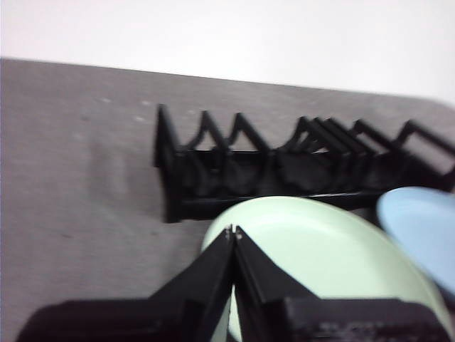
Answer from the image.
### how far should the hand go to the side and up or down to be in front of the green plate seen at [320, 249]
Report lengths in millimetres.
89 right and 119 down

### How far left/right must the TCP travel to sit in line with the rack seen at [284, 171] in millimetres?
69 right

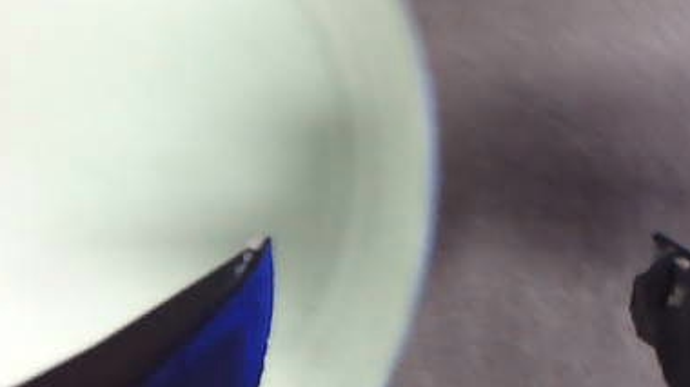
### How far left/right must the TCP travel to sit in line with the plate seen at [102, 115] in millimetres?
101 left

